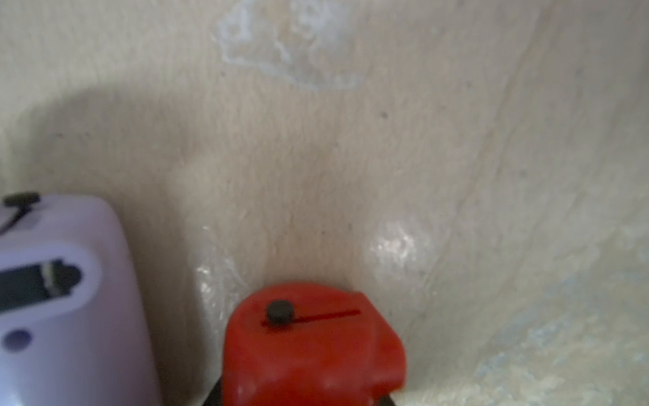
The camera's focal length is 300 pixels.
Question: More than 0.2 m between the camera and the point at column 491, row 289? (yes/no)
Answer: no

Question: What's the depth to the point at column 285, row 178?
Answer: 0.076 m

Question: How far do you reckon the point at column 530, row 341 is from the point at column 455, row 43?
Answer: 0.084 m

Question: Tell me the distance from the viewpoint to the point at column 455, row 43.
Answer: 0.072 m

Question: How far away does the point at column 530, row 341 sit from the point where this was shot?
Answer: 0.096 m

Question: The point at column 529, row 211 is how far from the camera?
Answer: 0.084 m

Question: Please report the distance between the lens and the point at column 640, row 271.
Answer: 0.093 m

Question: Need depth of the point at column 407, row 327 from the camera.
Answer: 0.091 m

